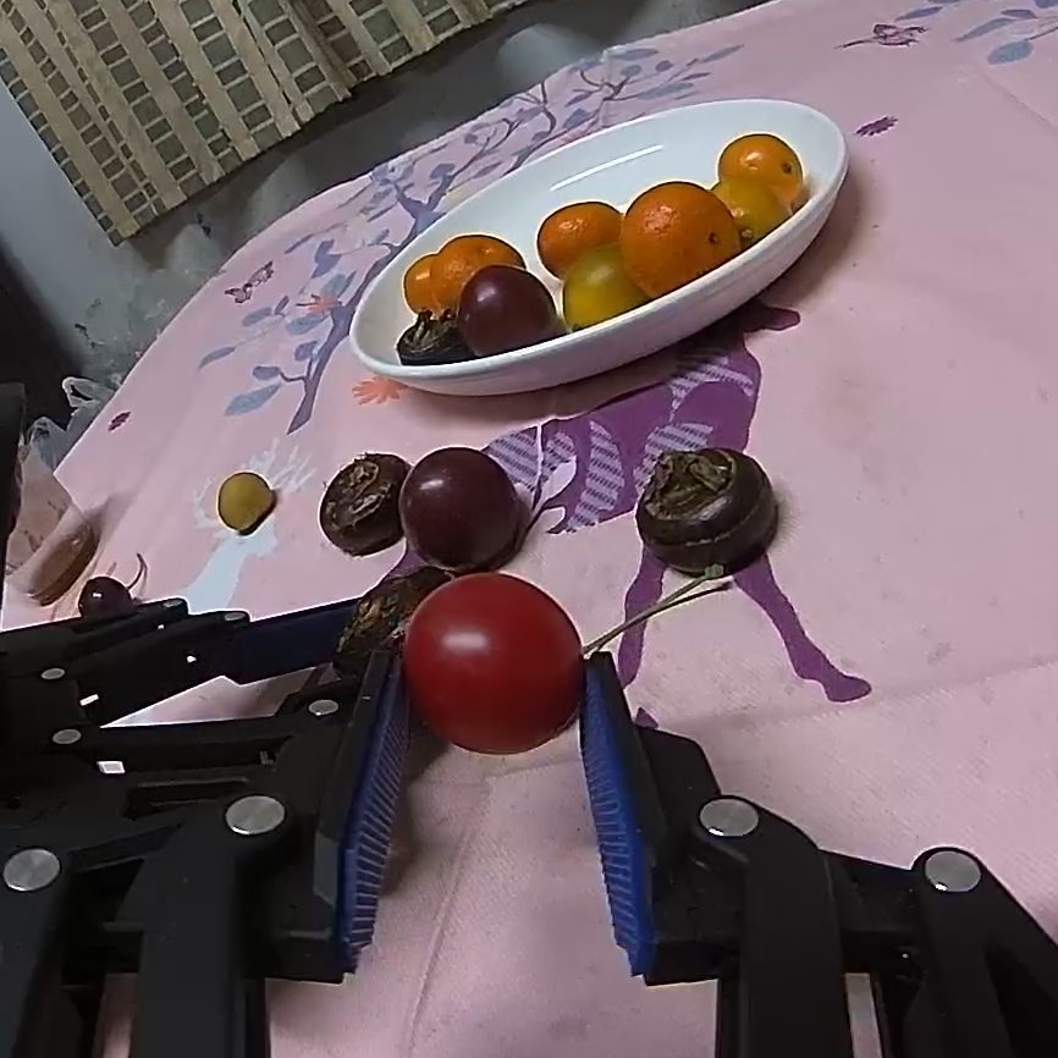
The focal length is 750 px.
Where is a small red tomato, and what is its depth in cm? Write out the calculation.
Pixel: (491, 659)
Opposite edges: (403, 663), (583, 663)
Size in pixels = 583 - 403 = 180 px
Actual size ~ 2.9 cm
Distance from the camera = focal length * actual size / size in pixels = 750 * 2.9 / 180 = 12.1 cm
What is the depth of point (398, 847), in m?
0.175
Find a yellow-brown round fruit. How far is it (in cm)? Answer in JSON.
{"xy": [600, 290], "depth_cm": 26.9}
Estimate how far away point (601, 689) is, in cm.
10.9
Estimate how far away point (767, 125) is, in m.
0.343
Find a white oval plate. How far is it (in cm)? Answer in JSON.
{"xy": [682, 141], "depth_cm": 39.4}
